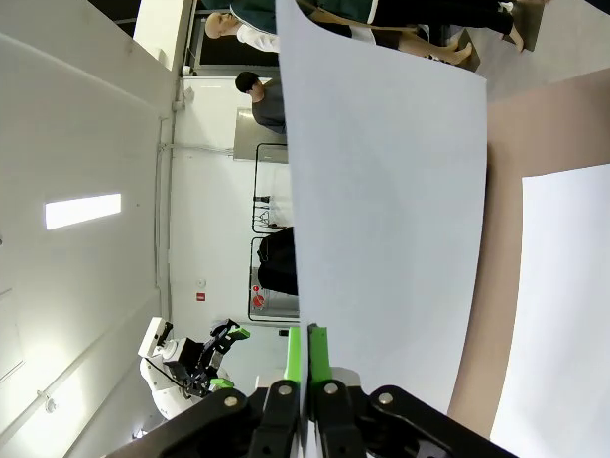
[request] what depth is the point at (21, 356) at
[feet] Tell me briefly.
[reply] The point at (21, 356) is at a depth of 5.1 feet.
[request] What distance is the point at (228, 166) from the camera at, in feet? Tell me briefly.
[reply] The camera depth at the point at (228, 166) is 13.8 feet.
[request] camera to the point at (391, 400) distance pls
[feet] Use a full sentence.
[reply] In camera coordinates, the point at (391, 400) has a depth of 0.3 feet.
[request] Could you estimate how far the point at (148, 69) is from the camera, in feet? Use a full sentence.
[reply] From where the picture was taken, the point at (148, 69) is about 10.5 feet away.
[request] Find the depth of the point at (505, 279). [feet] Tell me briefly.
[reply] The depth of the point at (505, 279) is 1.2 feet.
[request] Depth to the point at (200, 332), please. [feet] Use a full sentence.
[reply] From the viewpoint of this photo, the point at (200, 332) is 14.8 feet away.
